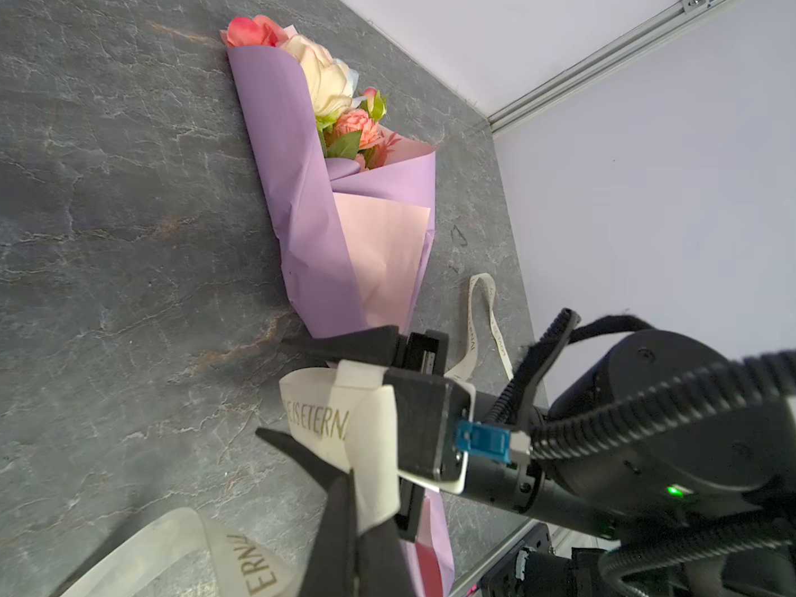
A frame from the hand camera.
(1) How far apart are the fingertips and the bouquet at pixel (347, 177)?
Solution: Roughly 28.0 cm
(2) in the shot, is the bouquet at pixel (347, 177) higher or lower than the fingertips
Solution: Higher
